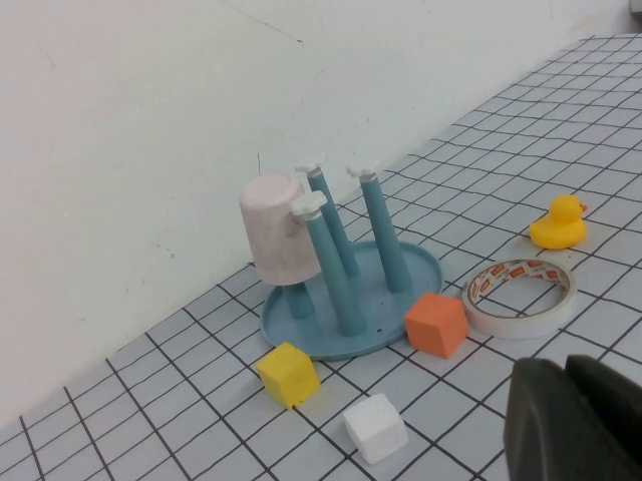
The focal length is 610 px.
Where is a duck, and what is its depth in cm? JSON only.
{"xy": [560, 229], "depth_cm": 58.3}
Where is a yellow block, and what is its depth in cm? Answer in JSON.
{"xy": [286, 371], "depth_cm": 49.4}
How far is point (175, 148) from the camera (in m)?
0.680
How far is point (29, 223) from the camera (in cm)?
60.8
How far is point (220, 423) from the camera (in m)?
0.534
